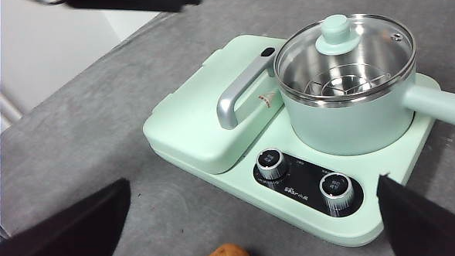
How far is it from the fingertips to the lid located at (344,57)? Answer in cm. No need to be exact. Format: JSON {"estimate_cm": 30}
